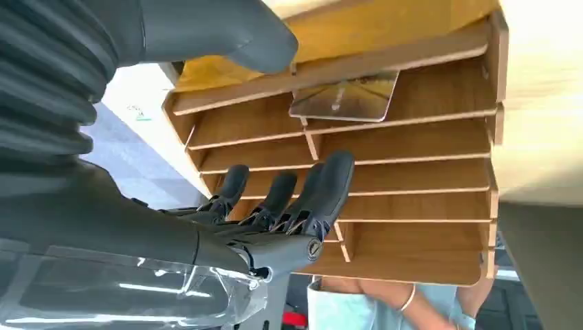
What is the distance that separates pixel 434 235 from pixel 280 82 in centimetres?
19.5

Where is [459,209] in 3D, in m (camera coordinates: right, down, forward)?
(0.120, 0.030, 0.212)

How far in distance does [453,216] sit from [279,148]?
0.14 metres

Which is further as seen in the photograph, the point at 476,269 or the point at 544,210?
the point at 544,210

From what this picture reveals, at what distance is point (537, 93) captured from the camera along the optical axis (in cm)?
23.4

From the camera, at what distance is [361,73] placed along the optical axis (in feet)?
0.54

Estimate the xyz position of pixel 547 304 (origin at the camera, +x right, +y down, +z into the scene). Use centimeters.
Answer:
(22.0, 11.8, 25.3)

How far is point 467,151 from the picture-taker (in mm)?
176

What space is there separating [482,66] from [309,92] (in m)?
0.10

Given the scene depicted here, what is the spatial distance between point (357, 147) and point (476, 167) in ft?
0.26

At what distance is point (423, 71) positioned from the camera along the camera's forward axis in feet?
0.60

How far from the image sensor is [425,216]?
22.0 cm

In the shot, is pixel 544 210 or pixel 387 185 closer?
pixel 387 185

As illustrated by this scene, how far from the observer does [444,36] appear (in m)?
0.15

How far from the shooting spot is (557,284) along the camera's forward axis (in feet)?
0.88

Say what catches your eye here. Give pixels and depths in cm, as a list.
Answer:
- card (346, 98): 16.5 cm

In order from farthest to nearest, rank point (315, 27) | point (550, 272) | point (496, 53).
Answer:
1. point (550, 272)
2. point (315, 27)
3. point (496, 53)

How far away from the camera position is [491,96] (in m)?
0.15
